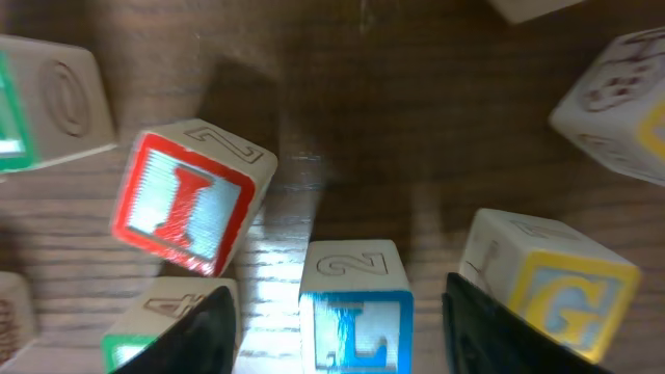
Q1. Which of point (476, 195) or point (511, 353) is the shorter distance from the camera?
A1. point (511, 353)

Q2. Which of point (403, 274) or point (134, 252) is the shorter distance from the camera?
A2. point (403, 274)

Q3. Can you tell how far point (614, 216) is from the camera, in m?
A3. 0.115

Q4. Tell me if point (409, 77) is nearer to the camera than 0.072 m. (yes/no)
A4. No.

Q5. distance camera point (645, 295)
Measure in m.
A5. 0.123

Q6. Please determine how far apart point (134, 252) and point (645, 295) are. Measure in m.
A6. 0.187

